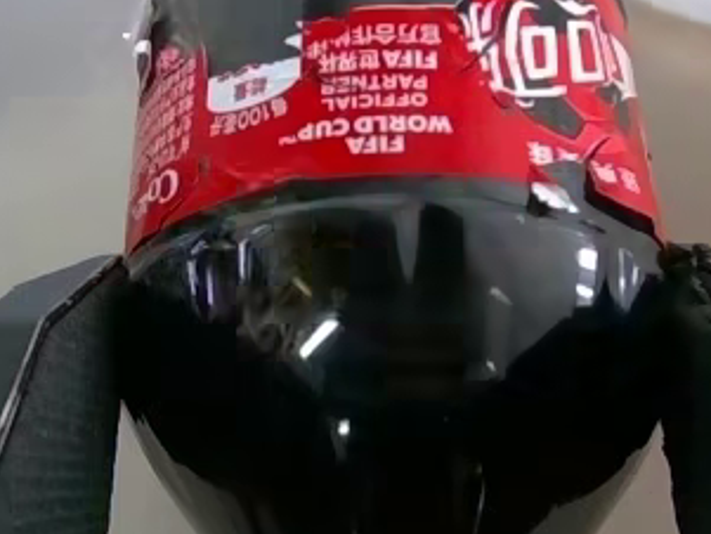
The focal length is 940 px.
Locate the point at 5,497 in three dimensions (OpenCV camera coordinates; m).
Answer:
(-0.024, 0.016, 0.063)

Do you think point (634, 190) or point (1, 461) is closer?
point (1, 461)

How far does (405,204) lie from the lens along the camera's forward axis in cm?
7.8

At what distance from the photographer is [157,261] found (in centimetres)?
8.6

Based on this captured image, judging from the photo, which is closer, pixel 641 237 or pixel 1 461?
pixel 1 461

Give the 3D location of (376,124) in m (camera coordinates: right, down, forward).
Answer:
(0.002, -0.013, 0.082)

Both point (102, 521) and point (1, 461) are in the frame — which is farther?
point (102, 521)

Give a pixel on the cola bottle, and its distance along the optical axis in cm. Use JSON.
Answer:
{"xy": [383, 235], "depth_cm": 7.8}

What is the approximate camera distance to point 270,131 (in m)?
0.084

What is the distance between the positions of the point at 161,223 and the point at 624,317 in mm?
43

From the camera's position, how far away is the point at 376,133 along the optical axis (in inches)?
3.21

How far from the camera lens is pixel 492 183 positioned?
8.1 cm

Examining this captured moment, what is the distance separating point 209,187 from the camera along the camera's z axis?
8.5 centimetres

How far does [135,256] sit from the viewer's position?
89 millimetres

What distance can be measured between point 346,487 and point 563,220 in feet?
0.096

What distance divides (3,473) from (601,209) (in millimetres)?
54

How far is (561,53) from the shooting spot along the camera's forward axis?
0.090 m

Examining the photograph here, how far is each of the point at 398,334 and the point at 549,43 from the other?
0.033 meters
